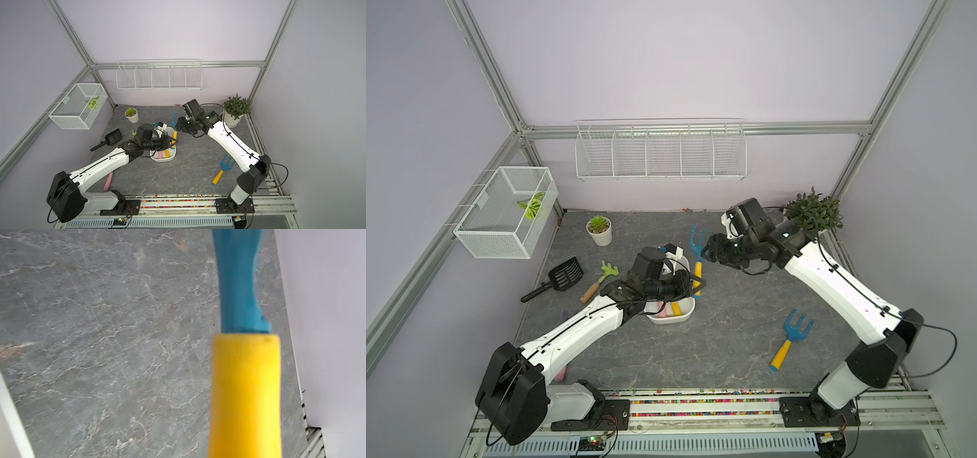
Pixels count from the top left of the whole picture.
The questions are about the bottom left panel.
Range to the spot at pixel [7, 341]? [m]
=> Around 0.235 m.
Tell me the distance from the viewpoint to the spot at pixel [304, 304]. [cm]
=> Around 58.9 cm.
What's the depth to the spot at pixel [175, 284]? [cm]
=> Around 36.1 cm.
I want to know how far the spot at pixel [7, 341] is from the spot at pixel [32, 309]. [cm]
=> Around 3.0 cm.
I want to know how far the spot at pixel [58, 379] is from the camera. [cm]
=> Around 25.3 cm.
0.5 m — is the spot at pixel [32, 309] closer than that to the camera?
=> Yes.
